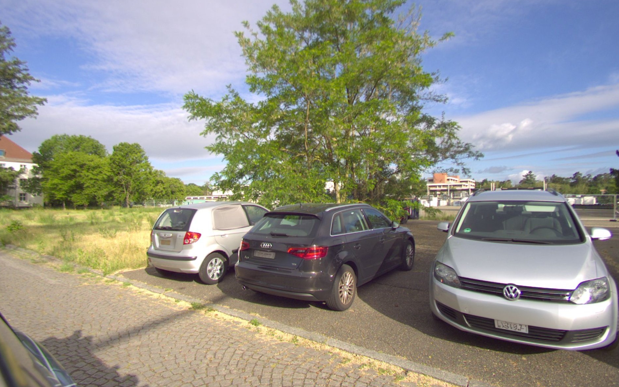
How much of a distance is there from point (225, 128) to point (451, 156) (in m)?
9.99

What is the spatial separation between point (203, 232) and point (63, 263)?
207 inches

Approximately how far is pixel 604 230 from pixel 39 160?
316 feet

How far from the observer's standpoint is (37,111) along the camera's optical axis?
50315mm

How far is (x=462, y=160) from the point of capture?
14.0m

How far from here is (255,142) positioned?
10.2 meters

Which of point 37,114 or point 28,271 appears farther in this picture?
point 37,114

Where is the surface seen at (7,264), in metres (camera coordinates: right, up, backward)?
(-7.72, -1.77, -8.23)

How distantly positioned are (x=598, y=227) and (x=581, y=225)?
0.53 feet

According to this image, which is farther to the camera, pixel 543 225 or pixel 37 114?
pixel 37 114

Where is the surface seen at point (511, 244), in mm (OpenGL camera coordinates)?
(2208, -538, -3625)

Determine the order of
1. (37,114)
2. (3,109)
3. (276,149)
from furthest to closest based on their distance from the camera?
(37,114)
(3,109)
(276,149)

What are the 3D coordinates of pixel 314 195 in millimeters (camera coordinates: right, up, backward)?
(148, -54, -9864)

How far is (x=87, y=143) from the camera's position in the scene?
77.7 metres

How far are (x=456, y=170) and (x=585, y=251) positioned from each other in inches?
433

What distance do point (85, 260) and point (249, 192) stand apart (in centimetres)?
484

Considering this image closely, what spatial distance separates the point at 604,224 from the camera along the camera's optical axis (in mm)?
3812

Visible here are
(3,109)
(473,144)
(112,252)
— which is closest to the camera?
(112,252)

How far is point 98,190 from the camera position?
5917 cm

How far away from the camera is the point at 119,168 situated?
54.4 meters

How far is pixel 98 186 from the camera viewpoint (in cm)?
5915

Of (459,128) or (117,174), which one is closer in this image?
(459,128)

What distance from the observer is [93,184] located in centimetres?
5941
